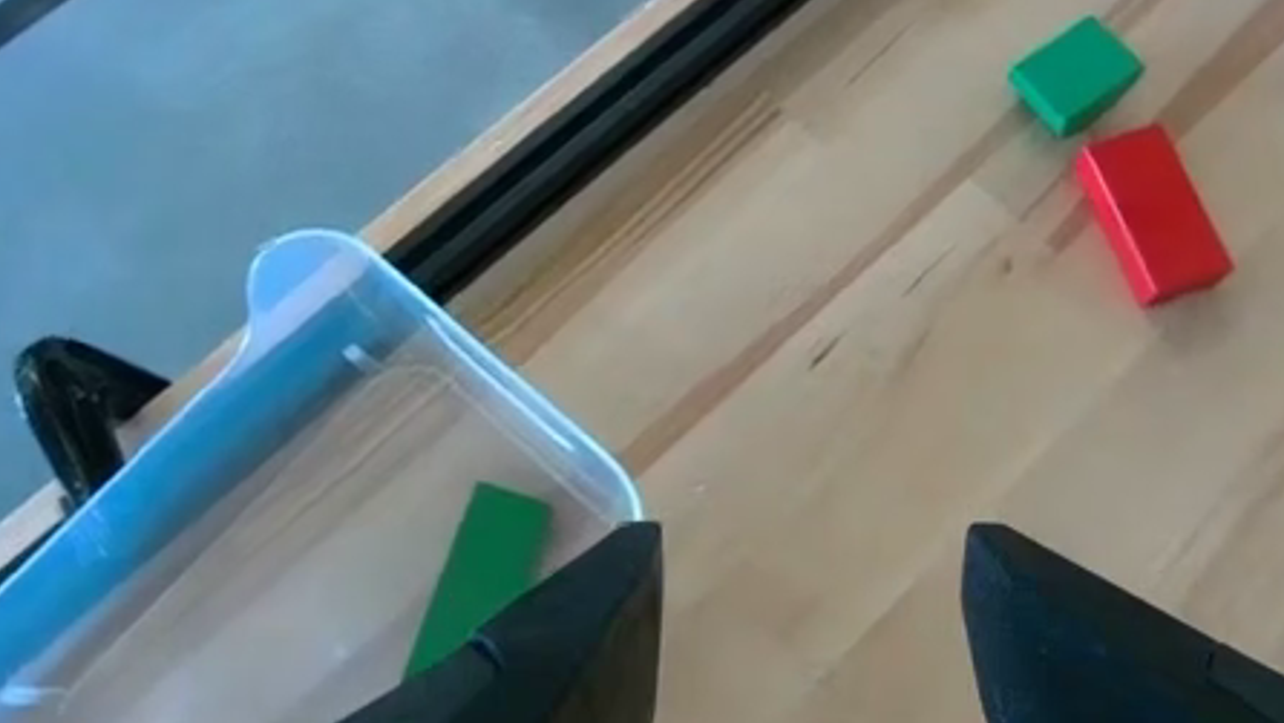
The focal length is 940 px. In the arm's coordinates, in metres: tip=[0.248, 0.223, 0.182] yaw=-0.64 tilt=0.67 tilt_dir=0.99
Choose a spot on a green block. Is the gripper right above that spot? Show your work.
Green block: pixel (479, 574)
Where the gripper would land: (807, 665)
Error right in the picture ≈ -0.103 m
Error up in the picture ≈ 0.027 m
Picture right, in the arm's axes = (cos(yaw), sin(yaw)) = (cos(-0.64), sin(-0.64)) = (0.802, -0.597)
Picture up, in the arm's axes = (-sin(yaw), cos(yaw)) = (0.597, 0.802)
Move = error right · picture right + error up · picture up = -0.103 · (0.802, -0.597) + 0.027 · (0.597, 0.802) = (-0.066, 0.083) m
Goal = tip + move = (0.248, 0.223) + (-0.066, 0.083) = (0.182, 0.306) m
Distance to move = √((-0.066)² + 0.083²) = 0.106 m
Lined up (within 0.02 m)? 0.106 ≥ 0.02, so no
